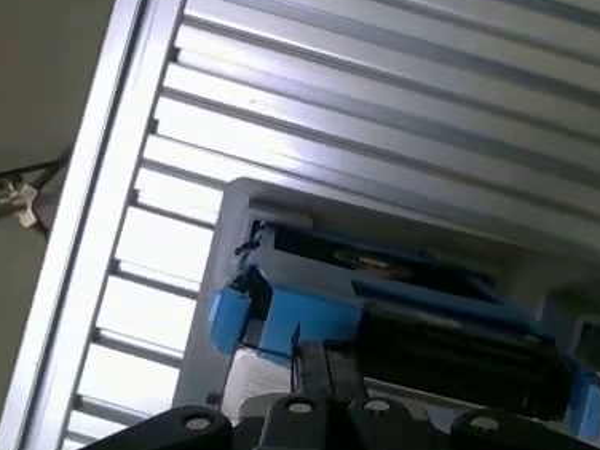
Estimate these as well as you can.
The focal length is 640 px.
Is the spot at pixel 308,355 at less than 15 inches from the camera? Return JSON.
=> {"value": true}
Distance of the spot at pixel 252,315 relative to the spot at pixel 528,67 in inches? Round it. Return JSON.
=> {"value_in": 9}
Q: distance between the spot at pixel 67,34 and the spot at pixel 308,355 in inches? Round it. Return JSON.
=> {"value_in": 43}
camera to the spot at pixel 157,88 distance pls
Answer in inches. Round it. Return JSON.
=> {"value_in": 13}
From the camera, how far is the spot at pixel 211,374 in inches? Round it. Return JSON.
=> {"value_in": 13}
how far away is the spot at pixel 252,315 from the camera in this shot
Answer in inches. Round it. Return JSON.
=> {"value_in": 7}
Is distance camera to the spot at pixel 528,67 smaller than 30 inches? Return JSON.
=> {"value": true}
